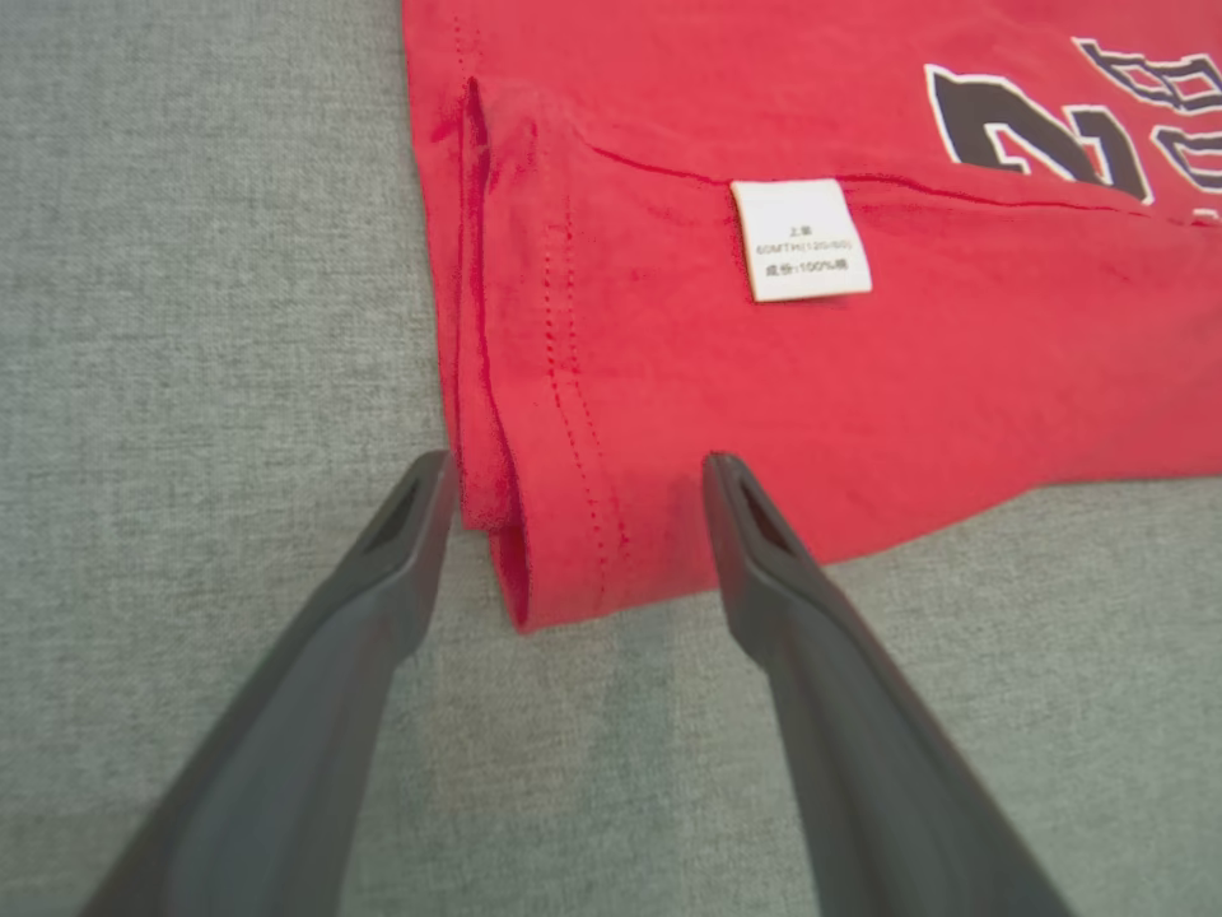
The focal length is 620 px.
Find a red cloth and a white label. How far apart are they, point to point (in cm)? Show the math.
Red cloth: at (1095, 335), depth ≈ 15.5 cm
White label: at (806, 252), depth ≈ 14.0 cm
Difference in the image plane ≈ 8.4 cm
Depth difference = 15.5 - 14.0 = 1.5 cm
Straight-line distance = √(difference in the image plane² + depth difference²) = √(8.4² + 1.5²) = 8.5 cm
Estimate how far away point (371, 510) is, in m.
0.117
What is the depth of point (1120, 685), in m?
0.149
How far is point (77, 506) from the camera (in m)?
0.106
